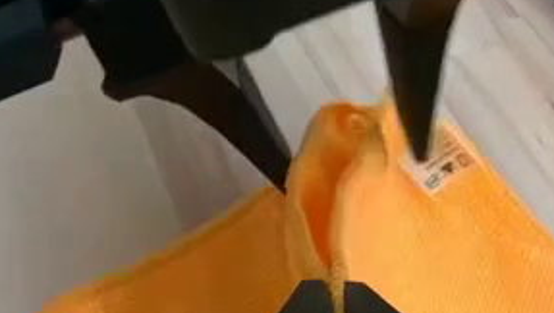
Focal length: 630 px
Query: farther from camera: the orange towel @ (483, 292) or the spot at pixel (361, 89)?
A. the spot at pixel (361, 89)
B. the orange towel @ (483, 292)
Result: A
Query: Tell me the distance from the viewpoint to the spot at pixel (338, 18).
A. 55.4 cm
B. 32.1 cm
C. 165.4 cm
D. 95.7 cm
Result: B
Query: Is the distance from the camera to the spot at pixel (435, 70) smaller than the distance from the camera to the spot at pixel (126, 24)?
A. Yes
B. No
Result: B
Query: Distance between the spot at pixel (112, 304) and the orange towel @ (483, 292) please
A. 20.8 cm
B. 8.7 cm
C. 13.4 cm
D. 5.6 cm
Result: C
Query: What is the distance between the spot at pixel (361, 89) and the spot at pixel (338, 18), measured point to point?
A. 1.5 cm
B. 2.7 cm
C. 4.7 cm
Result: C
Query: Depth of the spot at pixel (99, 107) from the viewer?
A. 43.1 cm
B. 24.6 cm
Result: B
